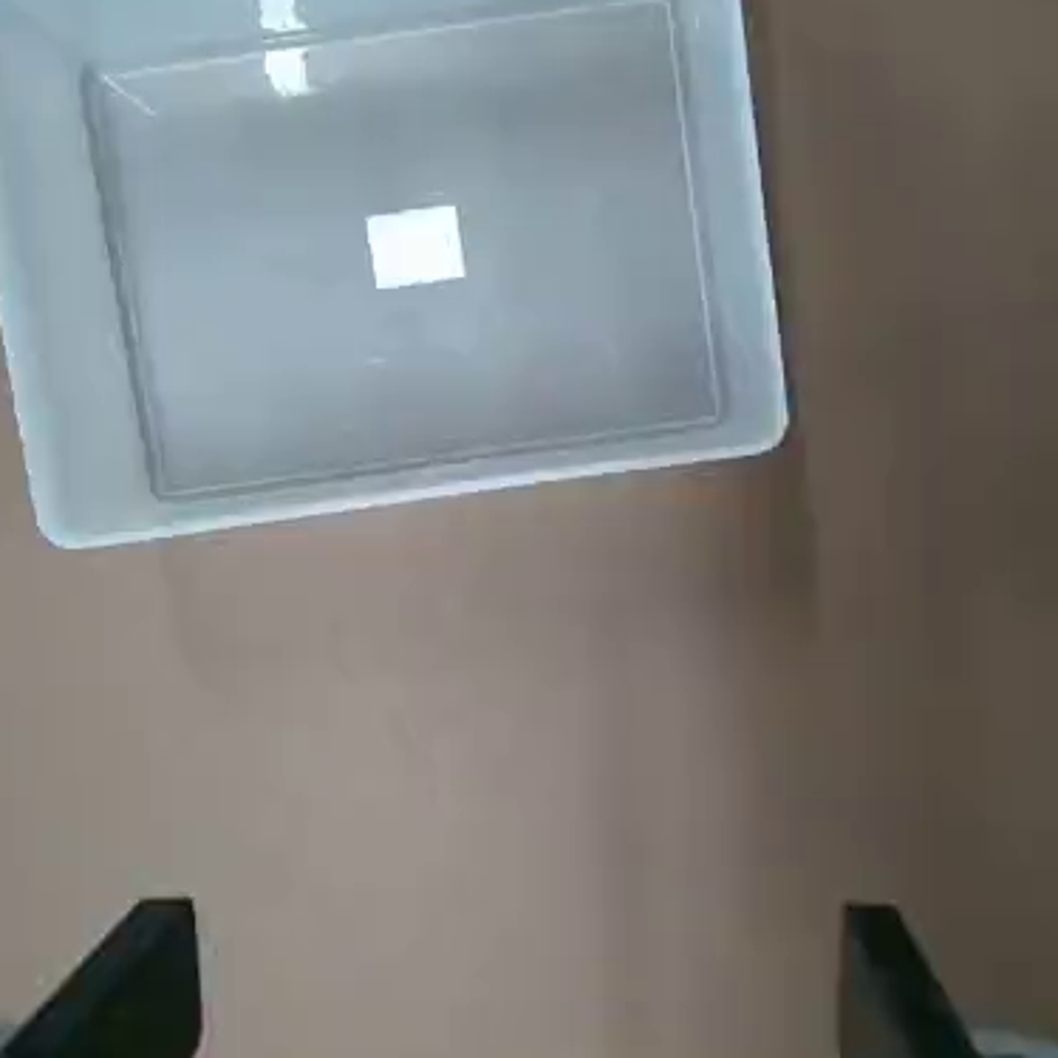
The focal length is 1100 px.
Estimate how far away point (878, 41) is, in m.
0.538
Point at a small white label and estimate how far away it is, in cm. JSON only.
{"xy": [420, 239], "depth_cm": 55.3}
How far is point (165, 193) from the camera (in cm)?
55.0
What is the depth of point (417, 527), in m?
0.564
